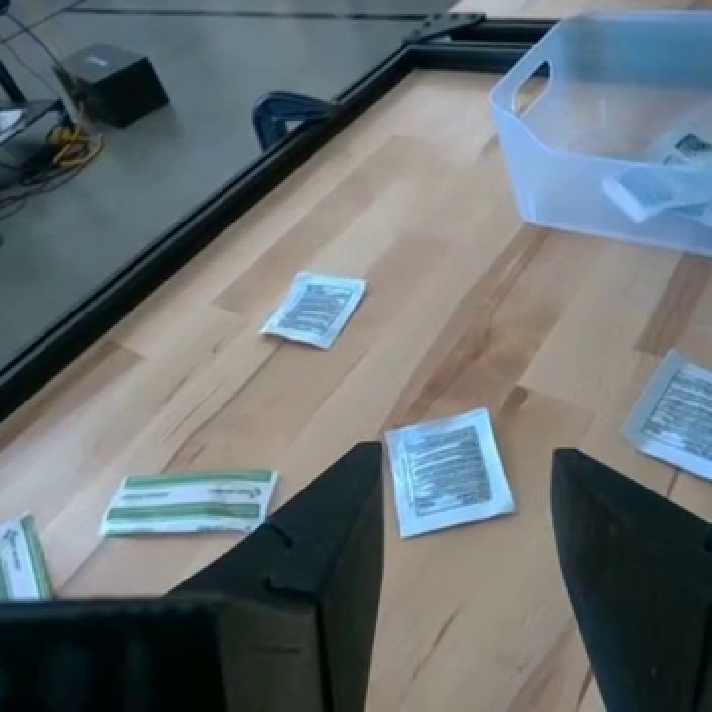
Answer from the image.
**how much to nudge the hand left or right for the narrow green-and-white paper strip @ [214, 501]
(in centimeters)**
left by 10.9 cm

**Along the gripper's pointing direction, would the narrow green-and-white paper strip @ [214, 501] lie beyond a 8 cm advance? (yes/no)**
yes

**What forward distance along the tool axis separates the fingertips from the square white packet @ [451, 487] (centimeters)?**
15.7 cm

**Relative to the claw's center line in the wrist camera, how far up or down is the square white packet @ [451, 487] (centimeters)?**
down by 9.7 cm

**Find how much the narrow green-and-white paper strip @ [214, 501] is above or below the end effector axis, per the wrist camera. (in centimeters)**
down by 11.5 cm

